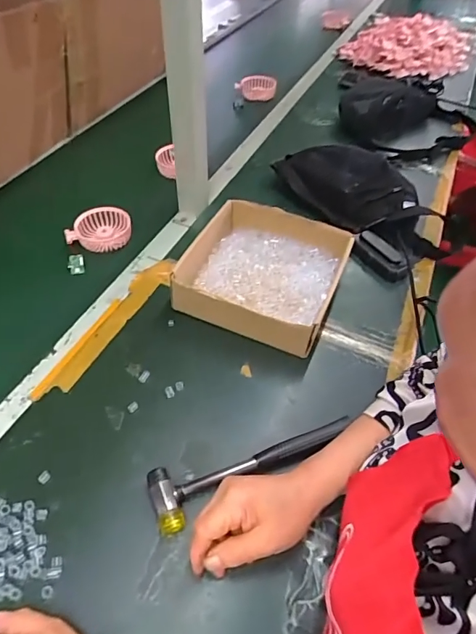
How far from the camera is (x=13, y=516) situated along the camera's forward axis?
42.7cm

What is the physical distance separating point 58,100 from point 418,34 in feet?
3.147

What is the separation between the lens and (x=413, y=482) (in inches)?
11.67

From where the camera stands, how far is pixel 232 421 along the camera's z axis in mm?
512

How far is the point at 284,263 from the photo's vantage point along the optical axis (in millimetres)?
663

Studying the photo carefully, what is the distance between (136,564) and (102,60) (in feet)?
3.227

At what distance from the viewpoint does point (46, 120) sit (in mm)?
868

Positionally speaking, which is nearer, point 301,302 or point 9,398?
point 9,398

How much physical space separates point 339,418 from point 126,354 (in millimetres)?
275

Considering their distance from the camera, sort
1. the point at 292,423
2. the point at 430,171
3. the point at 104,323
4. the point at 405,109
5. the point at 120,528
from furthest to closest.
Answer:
the point at 405,109
the point at 430,171
the point at 104,323
the point at 292,423
the point at 120,528

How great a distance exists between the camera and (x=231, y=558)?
38.2 centimetres

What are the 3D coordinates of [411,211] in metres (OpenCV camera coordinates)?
(0.279, -0.169, 0.697)

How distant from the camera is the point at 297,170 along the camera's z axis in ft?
2.587

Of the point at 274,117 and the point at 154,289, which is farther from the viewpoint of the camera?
the point at 274,117

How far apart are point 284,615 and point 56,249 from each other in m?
0.752

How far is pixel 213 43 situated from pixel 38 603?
1431 millimetres

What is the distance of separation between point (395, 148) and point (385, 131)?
97 mm

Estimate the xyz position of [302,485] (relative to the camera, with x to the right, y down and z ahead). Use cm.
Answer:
(6.0, 15.5, 39.9)

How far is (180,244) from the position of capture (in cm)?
70.8

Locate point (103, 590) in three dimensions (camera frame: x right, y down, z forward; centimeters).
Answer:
(-12.3, 24.9, 39.6)

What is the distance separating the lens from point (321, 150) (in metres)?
0.789

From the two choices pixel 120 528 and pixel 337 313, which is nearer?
pixel 120 528

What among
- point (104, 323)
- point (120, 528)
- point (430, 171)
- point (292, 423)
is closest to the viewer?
point (120, 528)
